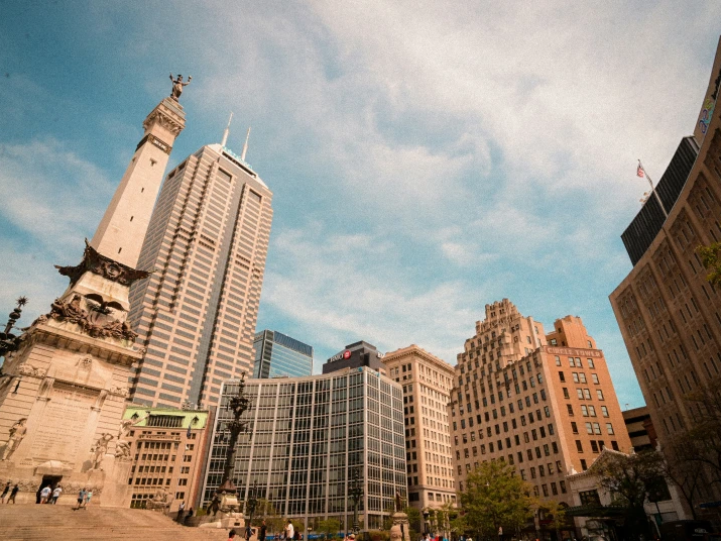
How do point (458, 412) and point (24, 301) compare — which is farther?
point (458, 412)

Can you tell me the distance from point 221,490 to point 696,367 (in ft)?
147

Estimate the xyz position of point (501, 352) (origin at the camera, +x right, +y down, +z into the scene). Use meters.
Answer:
(25.06, 14.58, 73.15)

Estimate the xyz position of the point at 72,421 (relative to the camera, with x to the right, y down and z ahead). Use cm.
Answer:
(-1928, 1010, 2812)

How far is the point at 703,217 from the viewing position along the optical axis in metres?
38.5

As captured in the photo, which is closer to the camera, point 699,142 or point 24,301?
point 24,301

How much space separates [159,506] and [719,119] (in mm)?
53043

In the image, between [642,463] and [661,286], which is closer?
[642,463]

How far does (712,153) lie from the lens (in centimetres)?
3618

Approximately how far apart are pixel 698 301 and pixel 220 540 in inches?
1801

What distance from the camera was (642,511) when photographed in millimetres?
35716

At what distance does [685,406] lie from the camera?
139 ft

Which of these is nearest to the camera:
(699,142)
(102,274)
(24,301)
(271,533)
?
(24,301)

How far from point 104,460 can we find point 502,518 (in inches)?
1527

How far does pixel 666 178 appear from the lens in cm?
5576

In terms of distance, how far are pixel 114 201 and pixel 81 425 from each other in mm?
23575

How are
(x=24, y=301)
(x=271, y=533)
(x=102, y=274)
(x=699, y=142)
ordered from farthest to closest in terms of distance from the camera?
(x=271, y=533), (x=699, y=142), (x=102, y=274), (x=24, y=301)

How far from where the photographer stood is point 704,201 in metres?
38.1

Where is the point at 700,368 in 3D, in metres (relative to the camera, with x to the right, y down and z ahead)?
(33.34, 9.65, 40.17)

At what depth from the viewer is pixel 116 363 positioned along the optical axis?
3175cm

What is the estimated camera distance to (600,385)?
206 ft

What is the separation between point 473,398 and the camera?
7485 centimetres

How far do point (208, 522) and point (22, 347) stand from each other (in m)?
18.5
